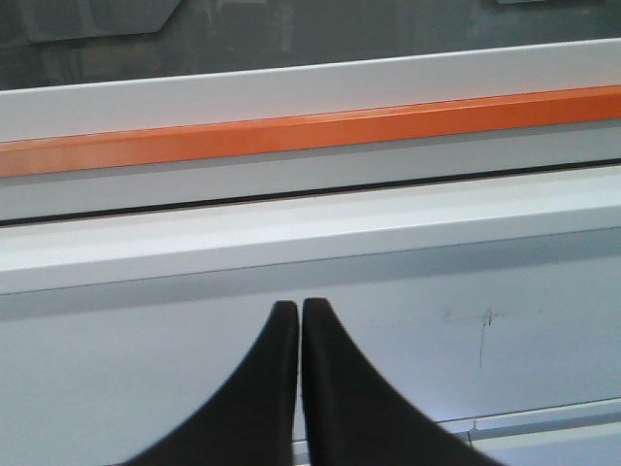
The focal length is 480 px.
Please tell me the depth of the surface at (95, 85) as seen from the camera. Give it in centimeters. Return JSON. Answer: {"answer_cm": 34.7}
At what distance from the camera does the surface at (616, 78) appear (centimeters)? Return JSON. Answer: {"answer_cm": 38.7}
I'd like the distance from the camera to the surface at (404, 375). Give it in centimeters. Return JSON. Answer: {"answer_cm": 41.0}
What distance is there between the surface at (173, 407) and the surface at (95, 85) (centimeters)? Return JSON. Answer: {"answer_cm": 26.3}
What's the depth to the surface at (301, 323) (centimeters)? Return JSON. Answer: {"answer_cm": 10.7}
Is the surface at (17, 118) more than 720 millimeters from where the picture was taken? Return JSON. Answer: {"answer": false}
